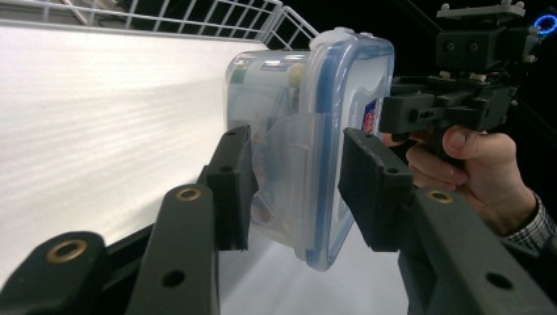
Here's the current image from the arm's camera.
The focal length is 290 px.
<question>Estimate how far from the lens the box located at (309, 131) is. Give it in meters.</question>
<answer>0.111 meters</answer>
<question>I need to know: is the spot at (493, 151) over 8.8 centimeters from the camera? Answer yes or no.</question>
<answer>Yes</answer>
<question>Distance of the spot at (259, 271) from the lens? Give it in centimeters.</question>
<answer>37.8 centimeters</answer>
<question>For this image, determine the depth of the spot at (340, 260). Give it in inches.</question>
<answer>19.0 inches</answer>
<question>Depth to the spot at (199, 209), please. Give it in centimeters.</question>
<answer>7.0 centimeters</answer>
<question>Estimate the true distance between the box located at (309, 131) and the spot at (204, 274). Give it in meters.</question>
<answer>0.072 meters</answer>
